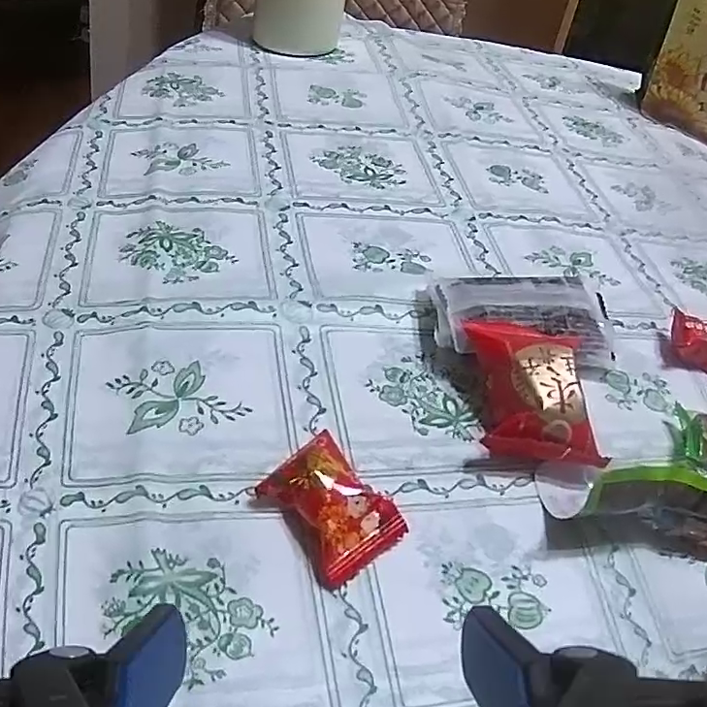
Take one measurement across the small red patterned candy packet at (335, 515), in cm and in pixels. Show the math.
Actual size ≈ 4.4 cm
Edge pixels: (288, 458), (371, 559)
Size in the image = √((371 − 288)² + (559 − 458)²) = 131 px
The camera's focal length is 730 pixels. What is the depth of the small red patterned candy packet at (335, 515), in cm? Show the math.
Distance = focal length × actual size / size in the image = 730 × 4.4 / 131 = 24.5 cm
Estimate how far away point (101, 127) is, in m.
0.389
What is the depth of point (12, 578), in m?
0.216
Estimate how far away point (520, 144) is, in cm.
44.7
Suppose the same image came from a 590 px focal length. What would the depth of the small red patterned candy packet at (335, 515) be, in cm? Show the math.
Distance = focal length × actual size / size in the image = 590 × 4.4 / 131 = 19.8 cm
